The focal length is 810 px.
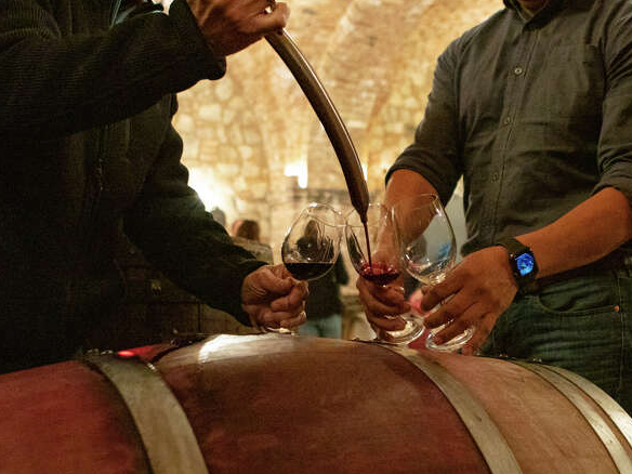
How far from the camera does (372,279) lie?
58.4 inches

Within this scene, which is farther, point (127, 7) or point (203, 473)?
point (127, 7)

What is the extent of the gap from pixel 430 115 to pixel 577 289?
66cm

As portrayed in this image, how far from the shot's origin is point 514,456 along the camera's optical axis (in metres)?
1.14

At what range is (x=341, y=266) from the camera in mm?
7618

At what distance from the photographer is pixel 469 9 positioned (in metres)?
10.7

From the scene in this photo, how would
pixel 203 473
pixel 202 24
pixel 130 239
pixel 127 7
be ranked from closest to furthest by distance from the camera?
pixel 203 473 → pixel 202 24 → pixel 127 7 → pixel 130 239

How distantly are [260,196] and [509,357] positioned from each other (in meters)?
10.1

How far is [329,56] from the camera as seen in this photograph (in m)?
10.4

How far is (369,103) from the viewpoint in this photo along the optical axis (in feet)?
36.2

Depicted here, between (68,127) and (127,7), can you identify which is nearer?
(68,127)

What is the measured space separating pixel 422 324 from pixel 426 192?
55 cm

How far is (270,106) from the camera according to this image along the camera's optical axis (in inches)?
440

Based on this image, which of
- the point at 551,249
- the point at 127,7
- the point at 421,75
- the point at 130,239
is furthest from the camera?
the point at 421,75

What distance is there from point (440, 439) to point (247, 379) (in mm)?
282

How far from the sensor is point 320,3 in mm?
10027

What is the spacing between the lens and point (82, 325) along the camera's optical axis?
162 cm

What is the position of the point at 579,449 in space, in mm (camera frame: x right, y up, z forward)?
(401, -323, 1210)

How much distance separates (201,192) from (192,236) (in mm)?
9509

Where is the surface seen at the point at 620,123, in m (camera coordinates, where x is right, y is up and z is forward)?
(0.62, 0.23, 1.59)

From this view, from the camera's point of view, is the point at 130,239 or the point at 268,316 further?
the point at 130,239

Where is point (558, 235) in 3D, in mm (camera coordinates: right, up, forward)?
(455, 3, 1482)

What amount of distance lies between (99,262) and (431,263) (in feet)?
2.22
